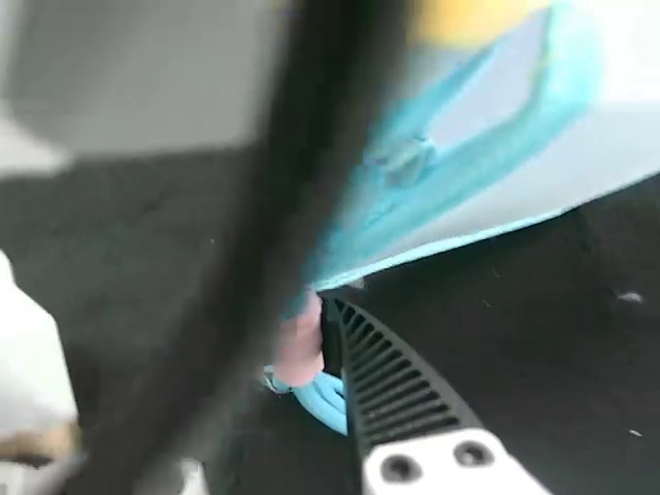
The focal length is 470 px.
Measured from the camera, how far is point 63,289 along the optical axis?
198mm

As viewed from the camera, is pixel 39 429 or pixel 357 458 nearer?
pixel 357 458

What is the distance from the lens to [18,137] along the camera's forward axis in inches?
8.73

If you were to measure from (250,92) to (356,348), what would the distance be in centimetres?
18.2

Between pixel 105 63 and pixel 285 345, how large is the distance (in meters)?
0.199

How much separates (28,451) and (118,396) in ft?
0.110

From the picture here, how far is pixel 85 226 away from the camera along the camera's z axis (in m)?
0.211

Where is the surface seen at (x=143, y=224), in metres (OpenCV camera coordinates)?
(-0.083, -0.009, 0.217)

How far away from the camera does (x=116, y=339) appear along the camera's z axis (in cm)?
19.3

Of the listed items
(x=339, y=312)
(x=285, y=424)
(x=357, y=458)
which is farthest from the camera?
(x=285, y=424)

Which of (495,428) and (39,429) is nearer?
(39,429)

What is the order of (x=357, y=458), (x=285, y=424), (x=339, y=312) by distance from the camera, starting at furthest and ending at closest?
(x=285, y=424), (x=339, y=312), (x=357, y=458)

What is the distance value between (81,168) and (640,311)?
28.9cm

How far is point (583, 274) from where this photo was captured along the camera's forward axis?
0.812 feet

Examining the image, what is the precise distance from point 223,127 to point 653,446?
0.259m

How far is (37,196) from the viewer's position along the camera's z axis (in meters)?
0.213

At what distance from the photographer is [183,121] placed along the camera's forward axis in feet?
0.788

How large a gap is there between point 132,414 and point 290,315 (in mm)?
97

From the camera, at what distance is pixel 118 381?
18.6 centimetres

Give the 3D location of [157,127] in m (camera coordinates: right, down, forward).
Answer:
(-0.084, -0.058, 0.237)

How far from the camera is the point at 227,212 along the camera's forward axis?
0.225 meters

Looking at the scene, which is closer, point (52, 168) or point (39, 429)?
point (39, 429)

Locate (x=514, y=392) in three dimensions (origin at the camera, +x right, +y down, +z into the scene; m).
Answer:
(0.087, 0.068, 0.215)
